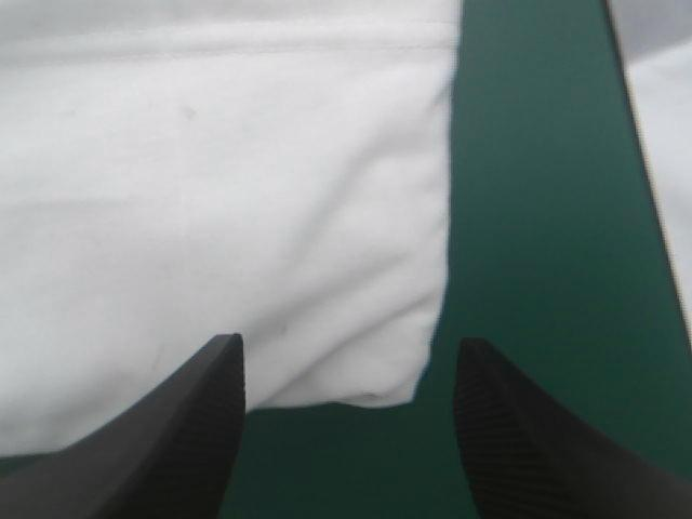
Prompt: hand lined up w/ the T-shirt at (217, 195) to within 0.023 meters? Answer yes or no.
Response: no

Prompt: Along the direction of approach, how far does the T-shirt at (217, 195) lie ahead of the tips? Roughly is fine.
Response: Close to 0.08 meters.

